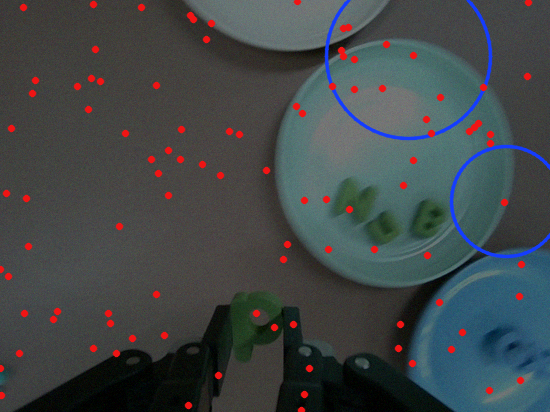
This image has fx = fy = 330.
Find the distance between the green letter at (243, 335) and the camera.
About 0.155 m
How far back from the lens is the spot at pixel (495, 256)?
About 0.283 m
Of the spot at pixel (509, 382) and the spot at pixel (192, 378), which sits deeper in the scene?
The spot at pixel (509, 382)
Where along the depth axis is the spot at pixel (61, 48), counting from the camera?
About 0.262 m
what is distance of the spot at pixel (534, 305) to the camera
About 0.309 m
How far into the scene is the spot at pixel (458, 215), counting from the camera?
About 0.296 m
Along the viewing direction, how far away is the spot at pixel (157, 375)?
About 0.113 m
